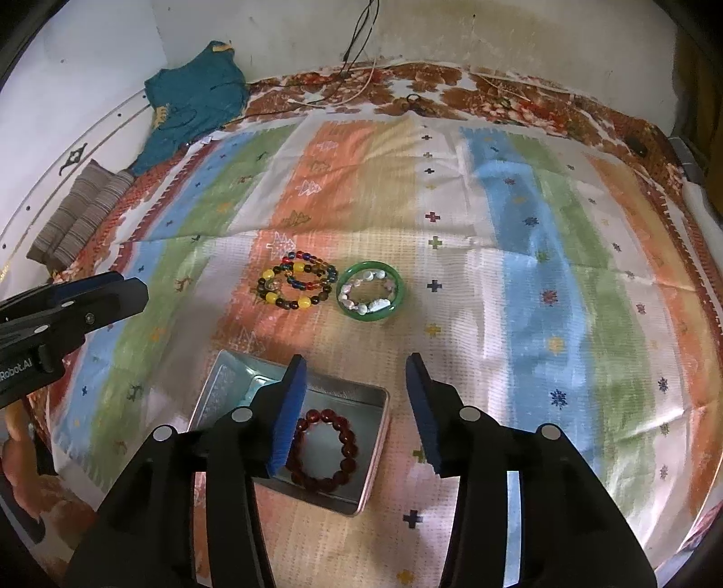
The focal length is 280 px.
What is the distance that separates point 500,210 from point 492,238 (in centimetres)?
6.5

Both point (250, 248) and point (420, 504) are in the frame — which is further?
point (250, 248)

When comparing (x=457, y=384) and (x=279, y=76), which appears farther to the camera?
(x=279, y=76)

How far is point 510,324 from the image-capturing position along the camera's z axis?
0.26 meters

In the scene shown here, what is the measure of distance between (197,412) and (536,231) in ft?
1.40

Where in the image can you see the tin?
[375,452]

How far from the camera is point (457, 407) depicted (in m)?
0.08

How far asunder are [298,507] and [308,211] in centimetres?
36.4

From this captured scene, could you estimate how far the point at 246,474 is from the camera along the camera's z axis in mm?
54

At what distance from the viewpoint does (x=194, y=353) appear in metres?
0.27

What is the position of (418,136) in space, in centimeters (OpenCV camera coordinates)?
(11.1, -30.8, 46.8)

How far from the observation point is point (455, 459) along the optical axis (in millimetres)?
63

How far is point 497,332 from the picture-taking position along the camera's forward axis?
25.7 centimetres

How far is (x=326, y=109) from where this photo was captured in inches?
23.79

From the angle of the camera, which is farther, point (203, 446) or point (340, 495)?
point (340, 495)

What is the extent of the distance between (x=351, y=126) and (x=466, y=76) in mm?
461

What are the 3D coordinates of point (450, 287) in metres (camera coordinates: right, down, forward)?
(0.097, -0.009, 0.291)

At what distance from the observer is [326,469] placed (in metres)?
0.20
